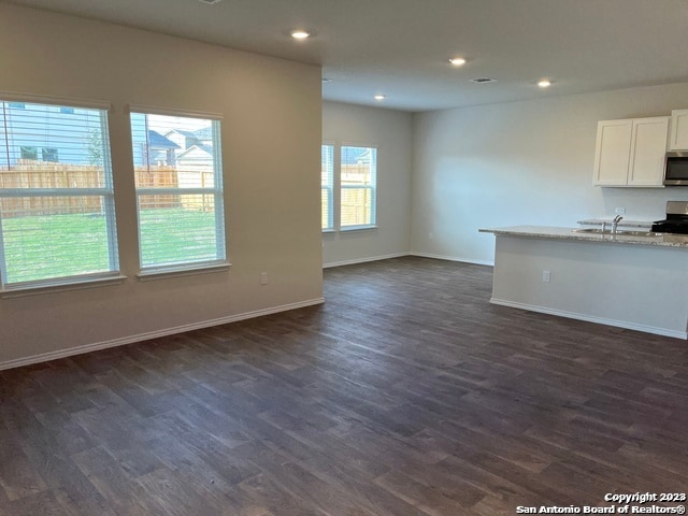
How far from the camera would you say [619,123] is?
6.25 metres

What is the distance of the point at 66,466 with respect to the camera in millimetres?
2420

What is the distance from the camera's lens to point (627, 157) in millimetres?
6250

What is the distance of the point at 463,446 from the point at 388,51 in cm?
359

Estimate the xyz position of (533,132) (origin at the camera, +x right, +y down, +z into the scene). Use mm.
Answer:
(2934, -1937, 7469)

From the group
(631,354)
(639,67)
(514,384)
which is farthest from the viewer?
(639,67)

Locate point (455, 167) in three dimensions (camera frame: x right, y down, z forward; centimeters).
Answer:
(198, -162, 861)

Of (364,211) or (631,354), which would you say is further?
(364,211)

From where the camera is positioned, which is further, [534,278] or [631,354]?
[534,278]

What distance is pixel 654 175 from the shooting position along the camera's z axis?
6000 mm

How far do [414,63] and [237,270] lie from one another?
285 cm

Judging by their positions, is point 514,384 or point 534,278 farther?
point 534,278

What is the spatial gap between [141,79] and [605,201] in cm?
607

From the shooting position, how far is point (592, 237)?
4824 millimetres

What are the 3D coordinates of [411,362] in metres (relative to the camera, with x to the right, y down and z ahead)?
(0.53, 0.83, 3.82)

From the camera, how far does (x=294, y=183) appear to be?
5.25 metres

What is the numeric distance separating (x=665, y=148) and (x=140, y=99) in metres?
5.93

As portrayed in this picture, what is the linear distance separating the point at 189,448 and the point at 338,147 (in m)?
6.02

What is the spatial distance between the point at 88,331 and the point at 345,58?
3511mm

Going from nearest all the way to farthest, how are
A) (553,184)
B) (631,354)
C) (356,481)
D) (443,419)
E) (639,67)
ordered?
1. (356,481)
2. (443,419)
3. (631,354)
4. (639,67)
5. (553,184)

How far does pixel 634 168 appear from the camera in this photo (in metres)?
6.16

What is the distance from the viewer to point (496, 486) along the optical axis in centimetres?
226

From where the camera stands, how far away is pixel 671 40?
413 cm
